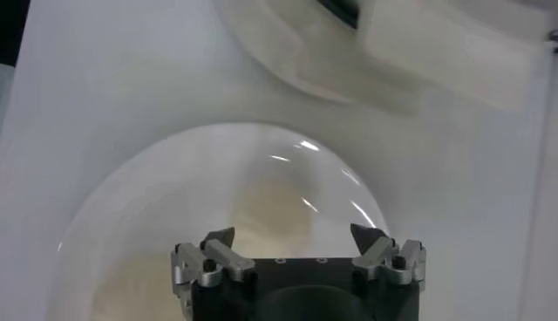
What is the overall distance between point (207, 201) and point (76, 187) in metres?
0.12

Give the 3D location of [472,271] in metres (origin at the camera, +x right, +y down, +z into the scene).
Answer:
(0.229, 0.130, 0.346)

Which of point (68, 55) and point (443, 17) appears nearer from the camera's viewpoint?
point (443, 17)

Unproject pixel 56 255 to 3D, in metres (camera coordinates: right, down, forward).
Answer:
(-0.198, 0.080, 0.251)

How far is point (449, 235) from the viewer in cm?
33.9

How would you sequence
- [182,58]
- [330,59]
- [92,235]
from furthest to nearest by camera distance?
1. [330,59]
2. [182,58]
3. [92,235]

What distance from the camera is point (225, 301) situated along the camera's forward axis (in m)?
0.13

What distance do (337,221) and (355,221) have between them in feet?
0.06

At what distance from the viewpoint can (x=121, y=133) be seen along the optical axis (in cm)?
26.4

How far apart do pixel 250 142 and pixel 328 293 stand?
0.553ft

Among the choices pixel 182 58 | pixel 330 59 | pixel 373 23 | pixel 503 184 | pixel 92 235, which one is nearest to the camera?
pixel 373 23

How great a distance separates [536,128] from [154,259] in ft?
1.55

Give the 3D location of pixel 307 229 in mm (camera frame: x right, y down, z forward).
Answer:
(26, 67, 295)

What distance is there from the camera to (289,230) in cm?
29.1

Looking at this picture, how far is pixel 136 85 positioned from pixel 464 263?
41.0 centimetres

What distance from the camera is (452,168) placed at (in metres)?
0.34

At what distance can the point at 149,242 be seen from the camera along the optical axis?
0.26m

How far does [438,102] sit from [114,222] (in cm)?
36.1

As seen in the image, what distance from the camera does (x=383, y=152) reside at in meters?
0.32

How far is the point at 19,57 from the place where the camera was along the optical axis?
0.816ft

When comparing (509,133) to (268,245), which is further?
(509,133)

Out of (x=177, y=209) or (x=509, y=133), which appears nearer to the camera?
(x=177, y=209)

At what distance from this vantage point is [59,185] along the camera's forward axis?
25.3cm
